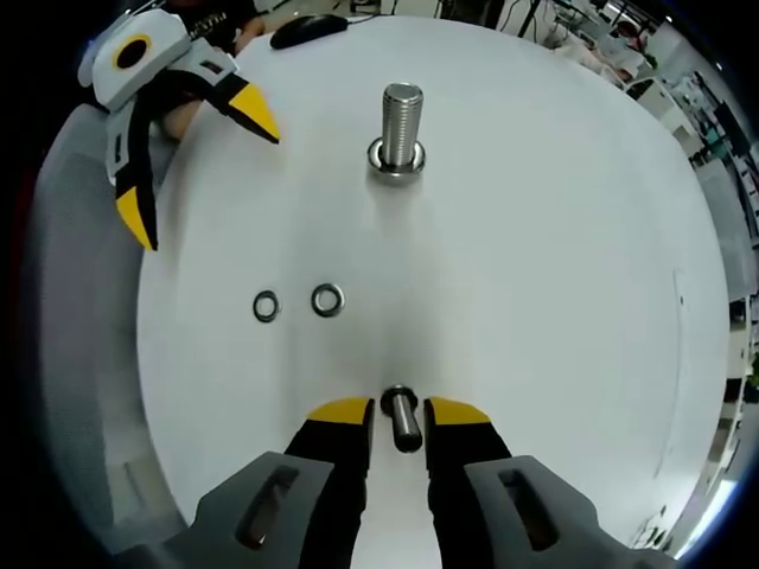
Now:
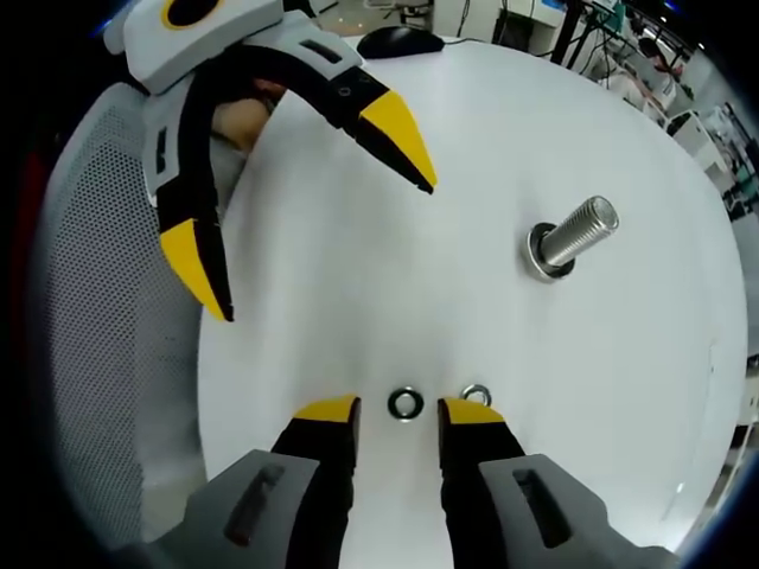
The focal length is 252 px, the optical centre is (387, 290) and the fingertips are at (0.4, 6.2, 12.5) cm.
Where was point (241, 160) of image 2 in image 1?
[172, 151]
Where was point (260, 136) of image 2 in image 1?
[187, 131]
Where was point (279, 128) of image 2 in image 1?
[200, 122]
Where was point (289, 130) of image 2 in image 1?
[207, 122]
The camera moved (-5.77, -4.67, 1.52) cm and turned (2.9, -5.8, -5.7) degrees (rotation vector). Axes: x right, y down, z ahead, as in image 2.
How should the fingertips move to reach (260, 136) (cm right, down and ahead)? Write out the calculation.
Same point in image 1: (187, 131)
Lens distortion: too large to triangulate
Depth ≈ 17.4 cm
Right of the camera ≈ -11.4 cm
Down from the camera ≈ -13.8 cm
From the fingertips = (right, down, depth) − fingertips = (-11.4, -13.8, 17.4) − (0.4, 6.2, 12.5) = (-11.8, -20.0, 4.9) cm
If I closed now, would that point be between the fingertips? no
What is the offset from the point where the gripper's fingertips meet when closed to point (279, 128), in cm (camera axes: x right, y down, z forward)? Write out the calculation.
Same point in image 1: (200, 122)
Lens distortion: too large to triangulate
Depth ≈ 17.4 cm
Right of the camera ≈ -9.6 cm
Down from the camera ≈ -14.3 cm
From the fingertips = (right, down, depth) − fingertips = (-9.6, -14.3, 17.4) − (0.4, 6.2, 12.5) = (-10.0, -20.5, 4.9) cm
If I closed now, would that point be between the fingertips? no
